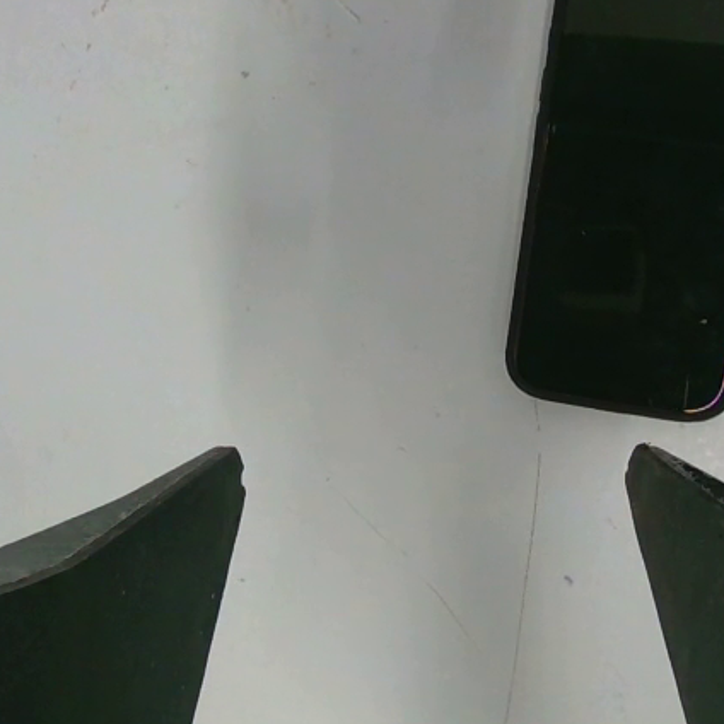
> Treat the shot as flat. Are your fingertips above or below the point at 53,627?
above
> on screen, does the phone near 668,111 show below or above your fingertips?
above
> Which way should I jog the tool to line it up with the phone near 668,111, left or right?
right
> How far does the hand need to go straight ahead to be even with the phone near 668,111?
11.1cm
